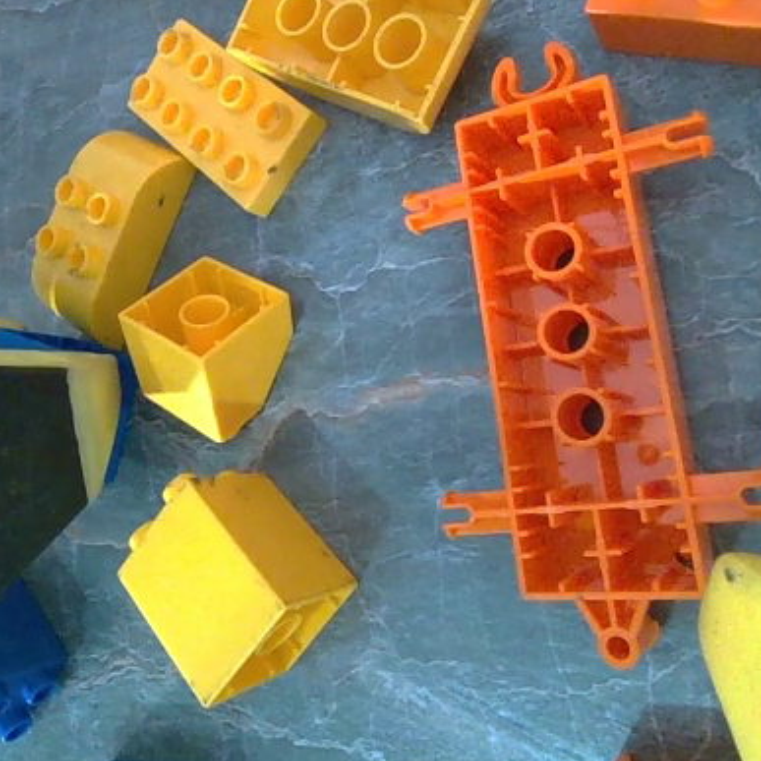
Input: Suppose the yellow brick at (370, 34) and the yellow block at (234, 583) swapped positions. From the camera's view, which side of the yellow block at (234, 583) would the yellow brick at (370, 34) sit on, right or left?
Output: left
Input: Which direction, left or right, should a viewer glance to move from the yellow brick at (370, 34) over to the yellow block at (234, 583) in this picture?
Output: left
Input: Reading the picture upward from its lower edge, which comes last, the yellow block at (234, 583) or the yellow brick at (370, 34)?
Output: the yellow brick
